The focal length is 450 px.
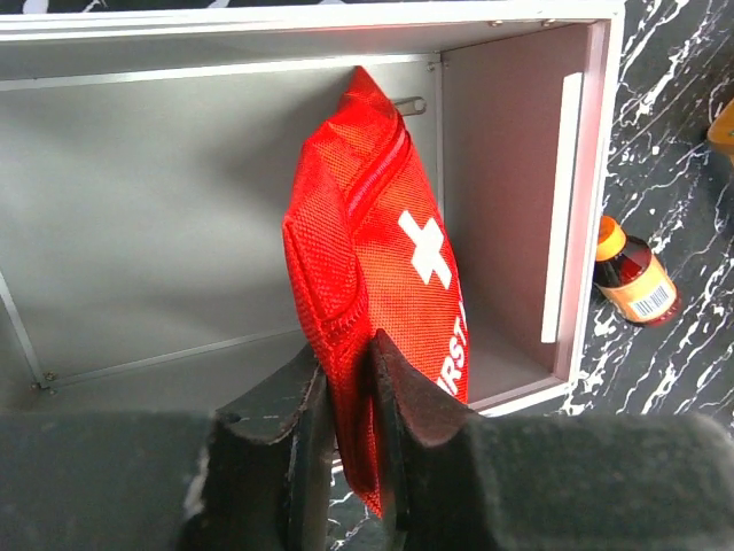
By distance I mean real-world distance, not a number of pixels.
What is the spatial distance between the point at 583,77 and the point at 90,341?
0.261 meters

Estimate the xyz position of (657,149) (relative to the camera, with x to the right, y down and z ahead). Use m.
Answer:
(0.225, -0.097, 0.334)

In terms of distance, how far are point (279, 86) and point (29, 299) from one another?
165mm

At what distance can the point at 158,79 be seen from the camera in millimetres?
210

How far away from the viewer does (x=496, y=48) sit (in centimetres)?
20.2

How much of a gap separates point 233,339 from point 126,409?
0.069 meters

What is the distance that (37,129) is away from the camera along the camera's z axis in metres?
0.200

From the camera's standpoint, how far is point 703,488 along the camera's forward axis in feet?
0.099

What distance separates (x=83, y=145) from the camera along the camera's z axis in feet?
0.682

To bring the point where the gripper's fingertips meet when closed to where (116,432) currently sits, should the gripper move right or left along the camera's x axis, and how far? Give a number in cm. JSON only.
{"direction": "left", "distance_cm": 1.6}

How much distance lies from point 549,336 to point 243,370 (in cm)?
15.6

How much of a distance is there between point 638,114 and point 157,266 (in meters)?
0.335

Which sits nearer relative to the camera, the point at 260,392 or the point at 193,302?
the point at 260,392

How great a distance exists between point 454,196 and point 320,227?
164 millimetres

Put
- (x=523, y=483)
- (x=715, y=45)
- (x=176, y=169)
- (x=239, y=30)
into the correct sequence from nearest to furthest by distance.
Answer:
(x=523, y=483), (x=239, y=30), (x=176, y=169), (x=715, y=45)

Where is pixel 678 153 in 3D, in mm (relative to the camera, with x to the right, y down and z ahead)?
(247, -97, 343)

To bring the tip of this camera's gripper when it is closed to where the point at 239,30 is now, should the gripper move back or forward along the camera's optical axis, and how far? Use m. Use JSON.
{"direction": "back", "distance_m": 0.036}

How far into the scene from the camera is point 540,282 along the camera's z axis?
19.9 centimetres

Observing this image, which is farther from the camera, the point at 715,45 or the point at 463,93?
the point at 715,45

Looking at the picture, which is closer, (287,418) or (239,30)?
(287,418)

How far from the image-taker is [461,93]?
236 millimetres

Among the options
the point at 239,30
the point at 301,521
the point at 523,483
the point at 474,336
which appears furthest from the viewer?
the point at 474,336

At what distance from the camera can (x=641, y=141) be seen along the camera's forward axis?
1.072 feet

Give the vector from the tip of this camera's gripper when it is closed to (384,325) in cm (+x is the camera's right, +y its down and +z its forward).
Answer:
(1.1, -0.2, 0.9)

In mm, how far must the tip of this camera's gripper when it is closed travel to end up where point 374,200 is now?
54

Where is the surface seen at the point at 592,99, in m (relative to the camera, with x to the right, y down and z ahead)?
(0.085, -0.065, 0.161)

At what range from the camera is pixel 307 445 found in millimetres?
68
